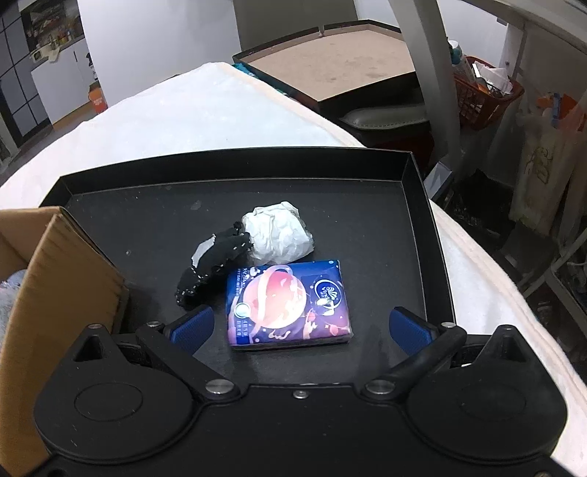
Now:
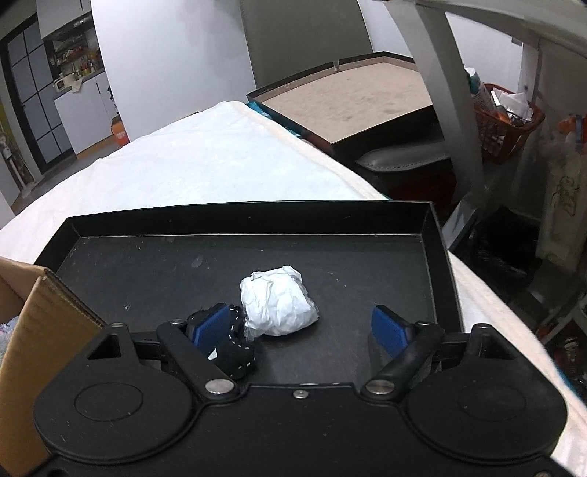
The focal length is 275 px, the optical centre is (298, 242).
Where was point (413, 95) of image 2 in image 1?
[395, 62]
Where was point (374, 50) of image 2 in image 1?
[359, 17]
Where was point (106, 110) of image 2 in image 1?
[83, 77]
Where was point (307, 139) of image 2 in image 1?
[294, 98]
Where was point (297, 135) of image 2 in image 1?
[284, 93]
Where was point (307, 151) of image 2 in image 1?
[295, 107]
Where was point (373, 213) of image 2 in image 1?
[359, 160]
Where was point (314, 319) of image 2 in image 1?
[311, 249]
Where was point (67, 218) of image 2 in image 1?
[60, 177]
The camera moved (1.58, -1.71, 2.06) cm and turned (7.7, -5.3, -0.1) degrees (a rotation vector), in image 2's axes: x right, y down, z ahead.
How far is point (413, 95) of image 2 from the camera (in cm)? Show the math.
Same point in image 1: (395, 62)
Lens distortion: too large to triangulate
Depth ~ 42.9 cm
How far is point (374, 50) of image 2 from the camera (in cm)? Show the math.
Same point in image 1: (359, 17)
Lens distortion: too large to triangulate
Depth ~ 64.3 cm
